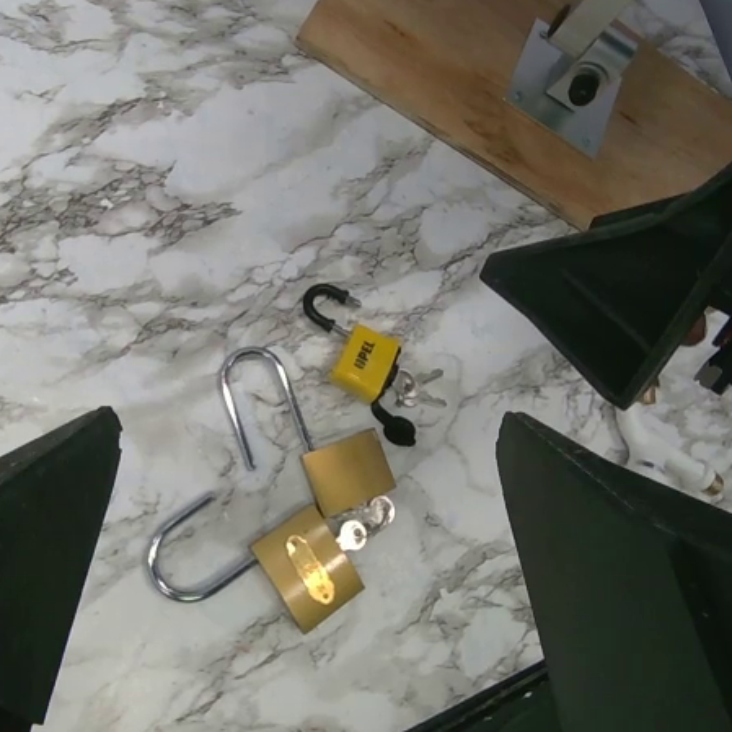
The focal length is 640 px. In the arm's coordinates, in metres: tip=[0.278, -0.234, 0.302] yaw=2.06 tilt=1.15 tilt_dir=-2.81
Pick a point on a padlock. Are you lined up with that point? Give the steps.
Padlock: pixel (349, 470)
Spot straight below the gripper: (179, 480)
Gap right in the image ~ 0.111 m
Gap up in the image ~ 0.008 m
Image right, in the arm's axes = (cos(yaw), sin(yaw)) = (cos(2.06), sin(2.06)) = (-0.470, 0.883)
Image up, in the arm's axes = (-sin(yaw), cos(yaw)) = (-0.883, -0.470)
Move = gap right * image right + gap up * image up = 0.111 * (-0.470, 0.883) + 0.008 * (-0.883, -0.470) = (-0.059, 0.094) m
New position = tip + move = (0.278, -0.234) + (-0.059, 0.094) = (0.219, -0.140) m
Length of the move = sqrt((-0.059)**2 + 0.094**2) = 0.111 m
Lined up (within 0.02 m)? 0.111 >= 0.02, so no
